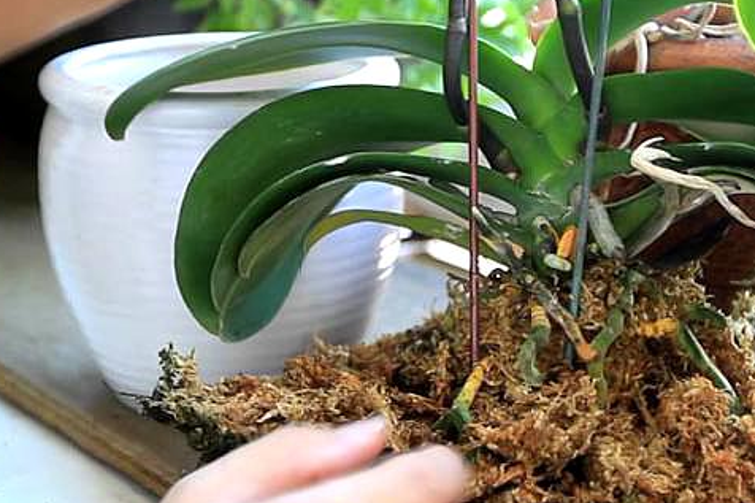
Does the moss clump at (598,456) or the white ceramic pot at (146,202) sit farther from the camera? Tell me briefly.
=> My answer is the white ceramic pot.
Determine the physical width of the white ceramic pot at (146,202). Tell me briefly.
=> Approximately 181 mm.
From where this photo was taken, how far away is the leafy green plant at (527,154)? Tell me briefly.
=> That's 821 mm.
